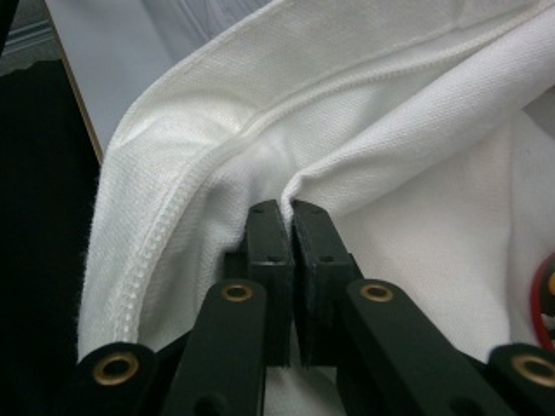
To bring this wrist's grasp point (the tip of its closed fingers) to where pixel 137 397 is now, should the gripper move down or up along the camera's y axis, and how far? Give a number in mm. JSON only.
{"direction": "down", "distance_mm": 17}

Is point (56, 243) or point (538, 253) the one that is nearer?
point (538, 253)

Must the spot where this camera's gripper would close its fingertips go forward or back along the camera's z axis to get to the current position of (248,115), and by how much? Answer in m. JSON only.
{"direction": "forward", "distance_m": 0.022}

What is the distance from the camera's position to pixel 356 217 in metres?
0.145

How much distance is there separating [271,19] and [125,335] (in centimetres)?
10.0

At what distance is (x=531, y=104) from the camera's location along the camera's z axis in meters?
0.181

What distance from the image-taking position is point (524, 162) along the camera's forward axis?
6.56 inches

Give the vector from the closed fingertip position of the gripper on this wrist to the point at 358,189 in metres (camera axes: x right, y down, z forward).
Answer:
(0.026, -0.015, 0.015)

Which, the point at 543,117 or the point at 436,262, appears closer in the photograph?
the point at 436,262

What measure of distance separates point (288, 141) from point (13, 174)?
168 mm

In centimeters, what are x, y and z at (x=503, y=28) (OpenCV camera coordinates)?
(8.3, -6.7, 14.5)

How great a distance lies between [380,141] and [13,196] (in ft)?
0.640

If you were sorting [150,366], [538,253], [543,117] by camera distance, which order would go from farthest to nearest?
[543,117]
[538,253]
[150,366]

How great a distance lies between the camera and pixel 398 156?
12.2 centimetres

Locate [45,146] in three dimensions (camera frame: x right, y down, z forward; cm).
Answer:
(-13.5, -3.6, 20.9)

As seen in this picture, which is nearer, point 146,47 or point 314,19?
point 314,19

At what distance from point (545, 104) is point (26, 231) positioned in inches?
10.35

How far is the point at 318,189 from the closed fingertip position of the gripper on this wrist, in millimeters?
21

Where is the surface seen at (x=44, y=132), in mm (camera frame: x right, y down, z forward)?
(-138, -45, 213)

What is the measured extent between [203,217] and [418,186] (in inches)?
3.65

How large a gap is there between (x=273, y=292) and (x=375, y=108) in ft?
0.299

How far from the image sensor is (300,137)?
137 millimetres

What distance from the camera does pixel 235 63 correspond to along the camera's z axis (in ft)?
0.403

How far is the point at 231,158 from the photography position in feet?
0.379

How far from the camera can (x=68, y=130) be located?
8.31 inches

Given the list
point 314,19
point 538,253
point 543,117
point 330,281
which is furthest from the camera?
point 543,117

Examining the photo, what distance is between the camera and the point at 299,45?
127mm
